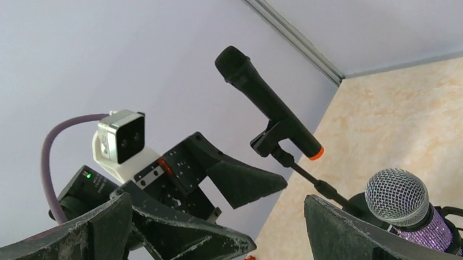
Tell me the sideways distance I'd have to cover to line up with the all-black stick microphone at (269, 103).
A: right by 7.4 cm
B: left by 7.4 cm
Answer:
A
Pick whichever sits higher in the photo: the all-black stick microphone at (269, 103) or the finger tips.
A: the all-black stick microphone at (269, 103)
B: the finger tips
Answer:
A
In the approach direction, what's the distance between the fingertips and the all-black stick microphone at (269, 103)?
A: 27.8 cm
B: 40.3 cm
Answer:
A
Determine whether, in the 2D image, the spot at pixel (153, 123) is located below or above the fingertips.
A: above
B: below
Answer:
A
